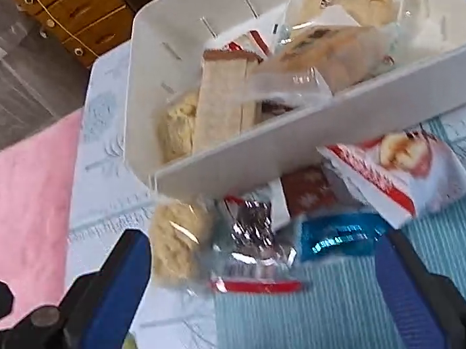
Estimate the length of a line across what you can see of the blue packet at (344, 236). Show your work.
True size: about 3.5 cm
Endpoints: (342, 212), (346, 256)
Size in the image = sqrt((346 - 342)^2 + (256 - 212)^2) = 44 px
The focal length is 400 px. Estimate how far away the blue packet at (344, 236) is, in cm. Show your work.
Depth = focal length * true size / size in the image = 400 * 3.5 / 44 = 31.8 cm
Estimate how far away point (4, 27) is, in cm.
124.3
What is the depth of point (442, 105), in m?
0.320
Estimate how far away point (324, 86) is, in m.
0.300
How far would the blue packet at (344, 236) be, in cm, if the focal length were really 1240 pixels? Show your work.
Depth = focal length * true size / size in the image = 1240 * 3.5 / 44 = 98.6 cm
